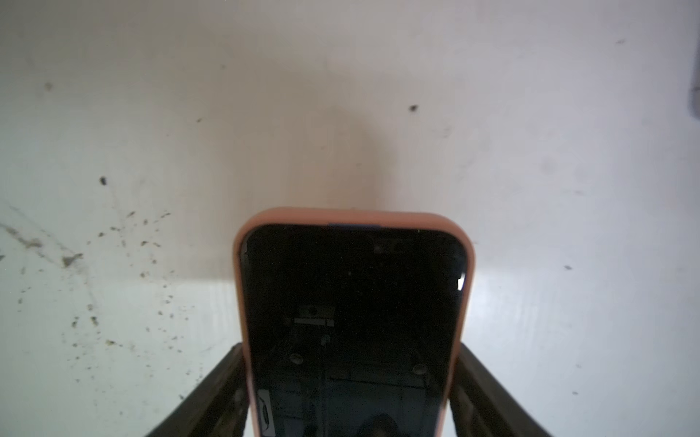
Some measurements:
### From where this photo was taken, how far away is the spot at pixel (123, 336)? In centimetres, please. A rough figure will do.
The depth is 13cm.

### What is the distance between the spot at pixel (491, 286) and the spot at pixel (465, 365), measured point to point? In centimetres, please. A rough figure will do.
Looks like 7cm.

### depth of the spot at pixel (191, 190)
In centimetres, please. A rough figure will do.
Estimated at 11cm.

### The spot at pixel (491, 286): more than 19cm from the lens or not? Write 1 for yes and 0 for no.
0

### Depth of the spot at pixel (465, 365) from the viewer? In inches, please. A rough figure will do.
Looks like 3in.

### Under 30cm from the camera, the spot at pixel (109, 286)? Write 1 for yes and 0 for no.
1

